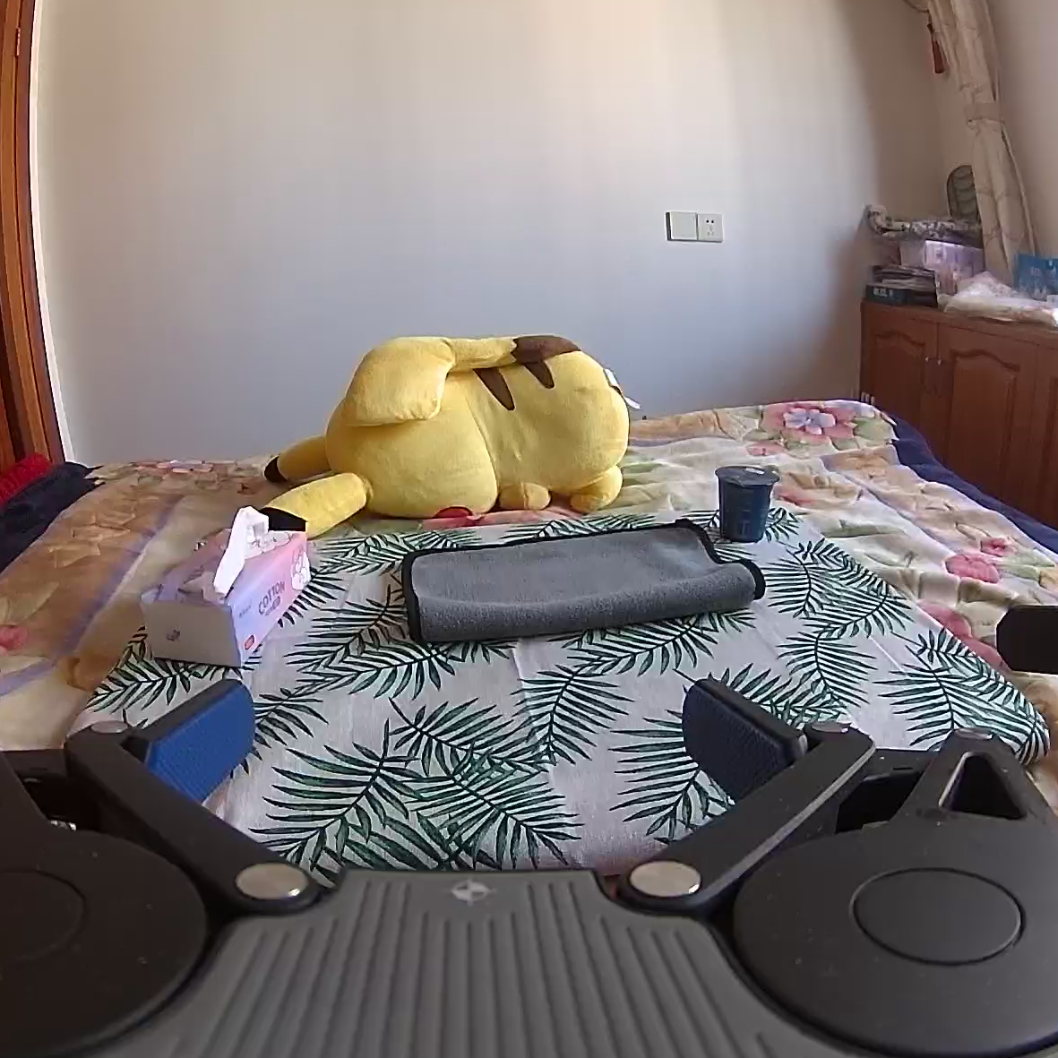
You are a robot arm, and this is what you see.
Give your best guess for how wide the big yellow plush toy is.
approx. 208 mm
How far back from the lens is the grey towel?
approx. 514 mm
Depth comparison between the dark blue cup and the big yellow plush toy: which is farther?
the big yellow plush toy
How far into the scene is the tissue box at x=190, y=628, counting from the camera?
approx. 468 mm
What's the length of the vector from the tissue box at x=190, y=628 to the dark blue cup at x=747, y=486?
approx. 524 mm
